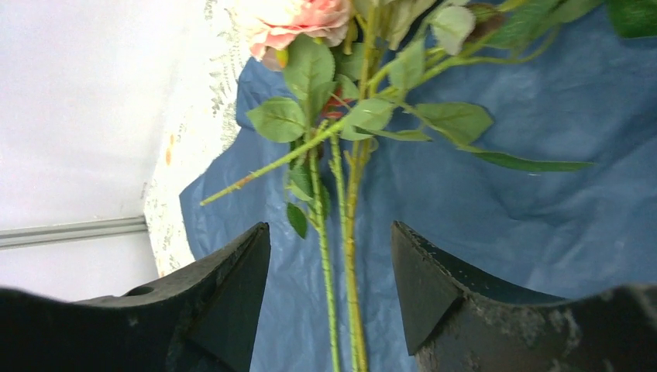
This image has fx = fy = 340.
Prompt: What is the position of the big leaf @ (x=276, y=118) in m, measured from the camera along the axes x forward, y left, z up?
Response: (0.234, 0.038, 0.050)

